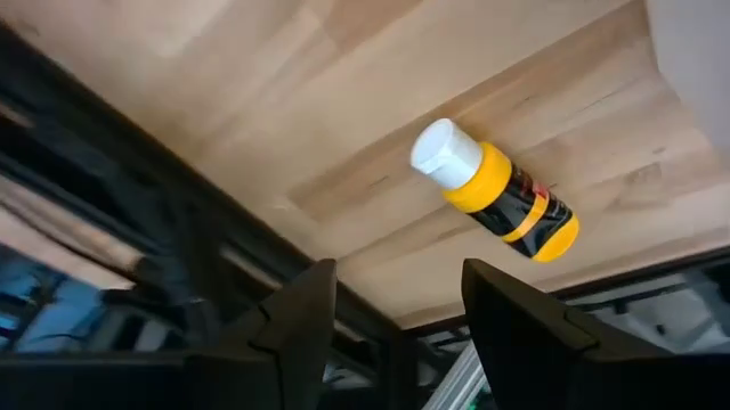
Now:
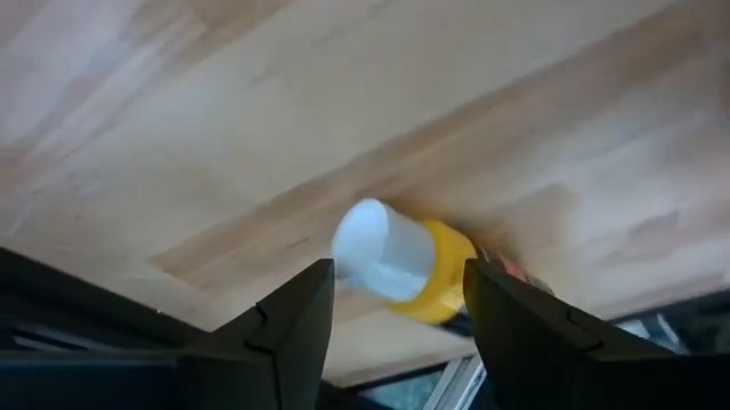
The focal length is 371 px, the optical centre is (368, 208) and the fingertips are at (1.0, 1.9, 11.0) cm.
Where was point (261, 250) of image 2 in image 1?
[356, 185]
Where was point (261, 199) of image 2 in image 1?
[359, 146]
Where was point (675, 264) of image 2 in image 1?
[678, 216]
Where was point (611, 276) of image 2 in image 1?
[622, 223]
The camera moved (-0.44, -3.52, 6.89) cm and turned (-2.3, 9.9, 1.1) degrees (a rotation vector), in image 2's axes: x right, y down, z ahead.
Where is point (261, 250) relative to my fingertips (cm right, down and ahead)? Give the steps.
In image 1: (356, 185)
Lens distortion: small
Without the rotation = (356, 185) rotated by (2.3, -9.9, -1.1) degrees = (290, 170)
Shift in y = 170 - 250 = -80 px
Pixels from centre = 170 - 208 = -38 px
Depth = (focal length · move down - pixels from centre · move ahead) / shift = (371 · (-3.52) - (-38) · 6.89) / (-80) = (-1305.92 - (-261.82)) / (-80) = -1044.1 / (-80) = 13.1 cm
Right of the camera = (x - centre x) · depth / focal length = (261 - 368) · 13.1 / 371 = -3.8 cm
Down from the camera = (y - centre y) · depth / focal length = (250 - 208) · 13.1 / 371 = 1.5 cm
Offset = (right, down, depth) - fingertips = (-3.8, 1.5, 13.1) - (1.0, 1.9, 11.0) = (-4.8, -0.4, 2.1) cm
If I closed now, would that point be between the fingertips? no
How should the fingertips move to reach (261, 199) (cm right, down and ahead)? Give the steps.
In image 1: (359, 146)
Lens distortion: small
Without the rotation = (359, 146) rotated by (2.3, -9.9, -1.1) degrees = (292, 130)
Shift in y = 130 - 199 = -69 px
Pixels from centre = 130 - 208 = -78 px
Depth = (focal length · move down - pixels from centre · move ahead) / shift = (371 · (-3.52) - (-78) · 6.89) / (-69) = (-1305.92 - (-537.42)) / (-69) = -768.5 / (-69) = 11.1 cm
Right of the camera = (x - centre x) · depth / focal length = (261 - 368) · 11.1 / 371 = -3.2 cm
Down from the camera = (y - centre y) · depth / focal length = (199 - 208) · 11.1 / 371 = -0.3 cm
Offset = (right, down, depth) - fingertips = (-3.2, -0.3, 11.1) - (1.0, 1.9, 11.0) = (-4.2, -2.2, 0.1) cm
If I closed now, would that point be between the fingertips? no
